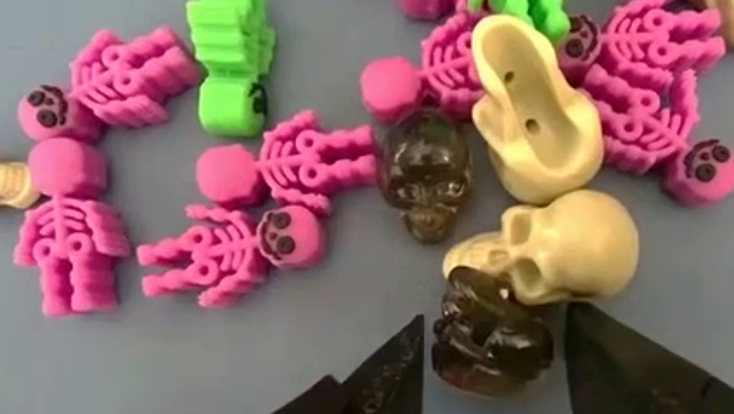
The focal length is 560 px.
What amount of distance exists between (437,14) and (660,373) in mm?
82

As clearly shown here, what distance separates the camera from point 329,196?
11.5cm

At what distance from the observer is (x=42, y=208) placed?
4.52 inches

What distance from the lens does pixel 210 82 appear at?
0.115m

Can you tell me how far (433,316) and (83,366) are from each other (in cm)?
7.0

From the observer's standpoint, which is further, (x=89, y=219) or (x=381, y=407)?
(x=89, y=219)

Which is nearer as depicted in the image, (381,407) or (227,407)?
(381,407)

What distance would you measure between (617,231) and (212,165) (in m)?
0.075

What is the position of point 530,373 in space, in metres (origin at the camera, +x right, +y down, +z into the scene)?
(0.028, 0.028, 0.092)

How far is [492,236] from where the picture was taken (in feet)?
0.334

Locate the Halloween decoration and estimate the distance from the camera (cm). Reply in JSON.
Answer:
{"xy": [388, 142], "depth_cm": 10.4}

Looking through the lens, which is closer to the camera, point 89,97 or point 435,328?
point 435,328

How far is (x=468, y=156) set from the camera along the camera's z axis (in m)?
0.101

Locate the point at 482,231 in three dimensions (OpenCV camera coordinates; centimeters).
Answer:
(2.3, 0.5, 10.9)

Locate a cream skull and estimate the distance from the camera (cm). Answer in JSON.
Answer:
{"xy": [553, 246], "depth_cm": 9.1}

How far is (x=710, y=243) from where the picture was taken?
10.2 centimetres

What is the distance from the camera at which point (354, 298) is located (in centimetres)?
11.1

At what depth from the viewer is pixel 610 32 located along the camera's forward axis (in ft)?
0.344

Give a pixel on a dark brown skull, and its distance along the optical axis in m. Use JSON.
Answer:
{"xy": [489, 349], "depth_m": 0.092}

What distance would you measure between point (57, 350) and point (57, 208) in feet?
0.095
